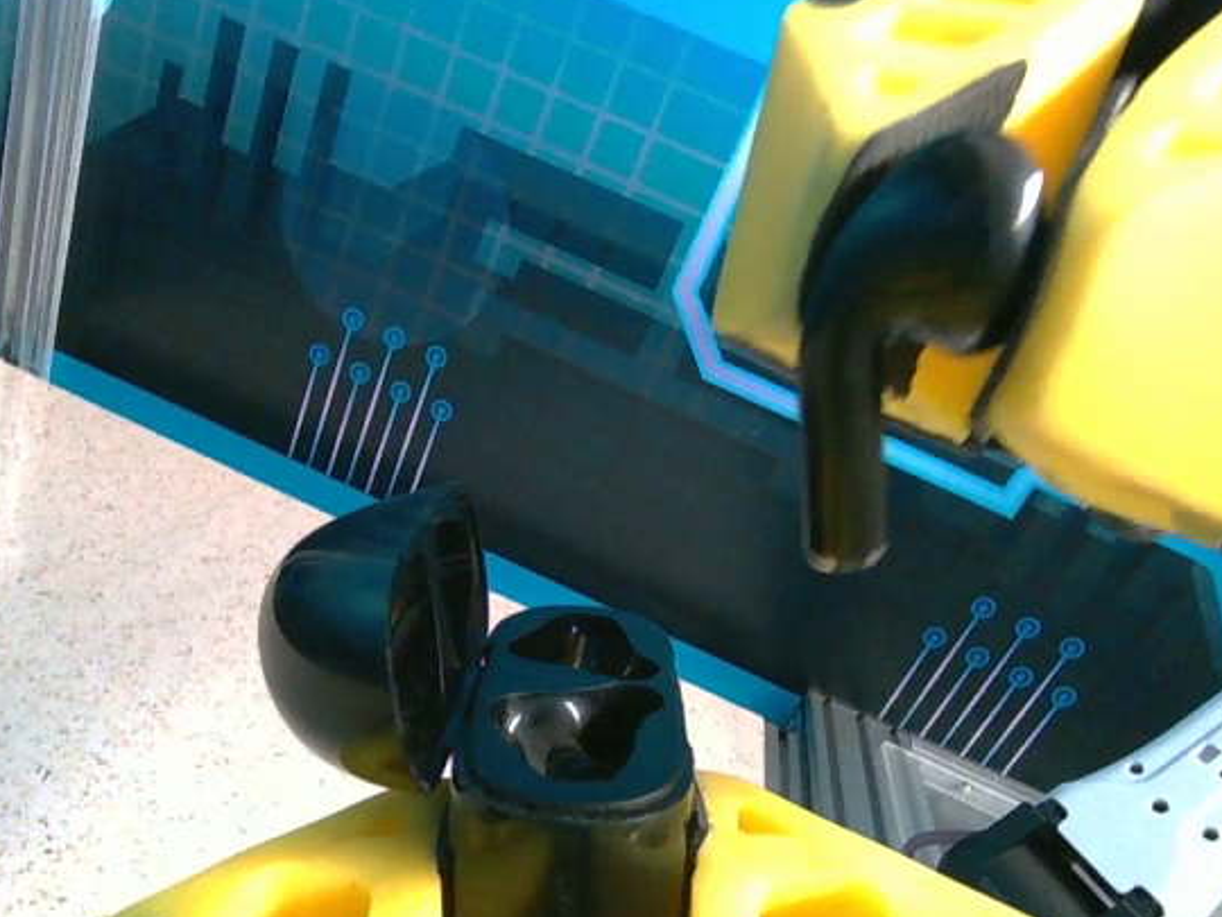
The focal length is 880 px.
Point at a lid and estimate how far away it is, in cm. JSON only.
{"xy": [376, 607], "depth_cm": 7.2}
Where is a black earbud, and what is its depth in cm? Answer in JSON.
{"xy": [924, 263], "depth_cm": 5.7}
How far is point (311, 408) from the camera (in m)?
0.733
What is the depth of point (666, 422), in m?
0.672
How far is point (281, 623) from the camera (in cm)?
7.4
